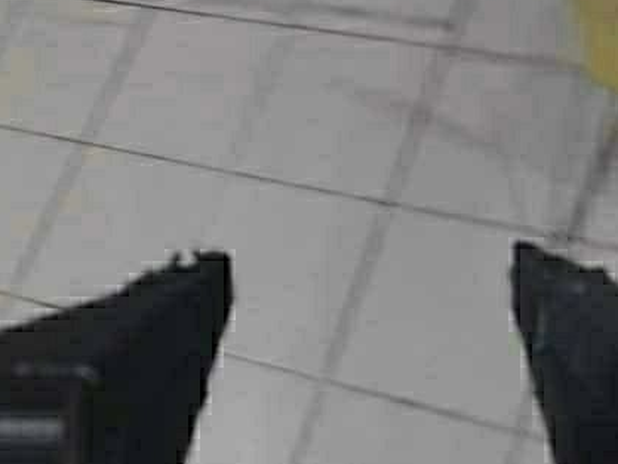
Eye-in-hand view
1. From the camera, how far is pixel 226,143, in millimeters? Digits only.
1527
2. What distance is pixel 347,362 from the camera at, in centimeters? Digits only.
135.0
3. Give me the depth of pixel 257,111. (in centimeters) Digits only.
152.8
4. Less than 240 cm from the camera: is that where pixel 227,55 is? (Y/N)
Y
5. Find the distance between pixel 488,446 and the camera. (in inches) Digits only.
49.6
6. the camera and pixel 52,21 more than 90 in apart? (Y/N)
N
